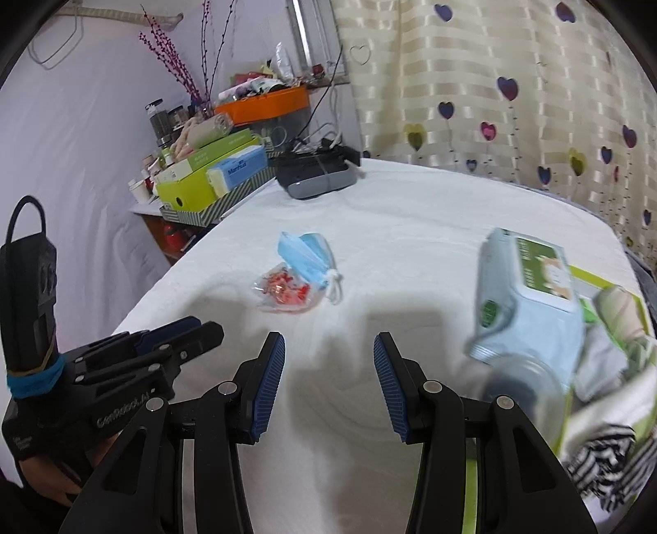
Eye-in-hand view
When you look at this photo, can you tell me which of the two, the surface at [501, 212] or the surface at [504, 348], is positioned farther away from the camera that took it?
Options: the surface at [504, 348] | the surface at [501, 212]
the surface at [501, 212]
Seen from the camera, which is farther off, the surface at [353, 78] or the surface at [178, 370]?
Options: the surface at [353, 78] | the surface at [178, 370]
the surface at [353, 78]
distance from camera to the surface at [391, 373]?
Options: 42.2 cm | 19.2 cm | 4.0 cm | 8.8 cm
8.8 cm
